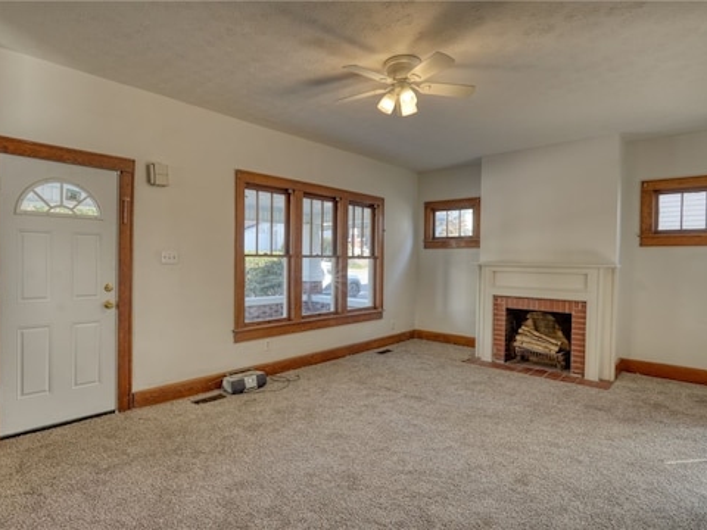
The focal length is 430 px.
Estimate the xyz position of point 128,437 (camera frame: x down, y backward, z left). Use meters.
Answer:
(1.24, -2.94, 1.62)

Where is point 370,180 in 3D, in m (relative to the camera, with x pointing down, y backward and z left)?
(-1.21, -6.12, -0.22)

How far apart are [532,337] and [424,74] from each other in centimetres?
377

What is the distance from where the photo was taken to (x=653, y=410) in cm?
401

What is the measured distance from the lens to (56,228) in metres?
3.03

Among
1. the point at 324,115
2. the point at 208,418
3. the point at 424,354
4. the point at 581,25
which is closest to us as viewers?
the point at 581,25

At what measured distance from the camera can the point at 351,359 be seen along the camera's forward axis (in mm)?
5500

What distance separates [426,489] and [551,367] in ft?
11.6

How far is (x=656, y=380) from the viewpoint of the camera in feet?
16.4

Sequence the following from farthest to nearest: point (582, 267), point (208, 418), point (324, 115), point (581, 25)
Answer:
1. point (582, 267)
2. point (324, 115)
3. point (208, 418)
4. point (581, 25)

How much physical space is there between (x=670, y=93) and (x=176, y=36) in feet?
12.7

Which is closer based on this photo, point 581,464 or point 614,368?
point 581,464

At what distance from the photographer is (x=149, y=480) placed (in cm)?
239

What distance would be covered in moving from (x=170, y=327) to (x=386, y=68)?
2809 millimetres

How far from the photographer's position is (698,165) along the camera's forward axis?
491cm

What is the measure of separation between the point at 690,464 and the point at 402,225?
4.48 meters

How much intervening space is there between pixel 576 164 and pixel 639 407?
2644 millimetres

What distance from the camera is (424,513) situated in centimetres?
224

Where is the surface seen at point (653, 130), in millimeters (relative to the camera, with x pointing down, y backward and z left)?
(-1409, -4772, -3104)

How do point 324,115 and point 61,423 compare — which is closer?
point 61,423

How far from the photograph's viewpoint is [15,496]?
2.15 m

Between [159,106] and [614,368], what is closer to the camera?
[159,106]

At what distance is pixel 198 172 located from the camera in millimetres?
3957
